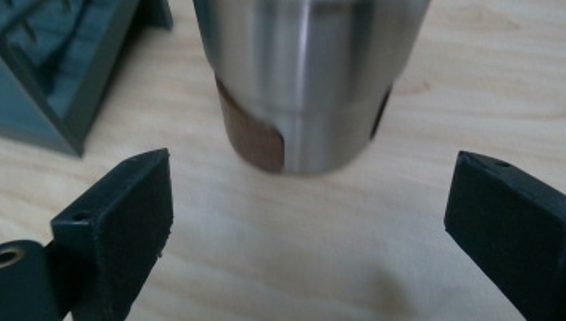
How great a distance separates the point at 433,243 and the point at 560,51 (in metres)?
0.139

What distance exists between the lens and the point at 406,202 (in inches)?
5.38

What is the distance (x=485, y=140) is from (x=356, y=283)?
0.088 metres

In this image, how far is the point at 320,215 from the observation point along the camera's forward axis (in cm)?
13.4

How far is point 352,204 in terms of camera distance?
136 mm

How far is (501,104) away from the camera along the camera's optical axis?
0.540 ft

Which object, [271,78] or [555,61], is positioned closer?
[271,78]

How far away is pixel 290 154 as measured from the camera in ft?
0.420

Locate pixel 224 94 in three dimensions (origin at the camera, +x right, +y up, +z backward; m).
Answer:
(-0.020, 0.023, -0.117)

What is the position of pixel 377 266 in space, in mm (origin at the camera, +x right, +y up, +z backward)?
(33, -37, -123)

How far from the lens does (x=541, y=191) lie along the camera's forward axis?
69 millimetres

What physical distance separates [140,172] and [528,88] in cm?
18.2

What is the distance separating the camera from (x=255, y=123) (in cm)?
11.5

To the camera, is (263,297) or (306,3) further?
(263,297)

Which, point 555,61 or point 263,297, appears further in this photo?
point 555,61

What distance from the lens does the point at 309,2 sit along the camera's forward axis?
0.231 ft

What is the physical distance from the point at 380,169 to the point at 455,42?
9.7 centimetres

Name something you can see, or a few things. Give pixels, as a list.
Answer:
- brown band [255, 139]
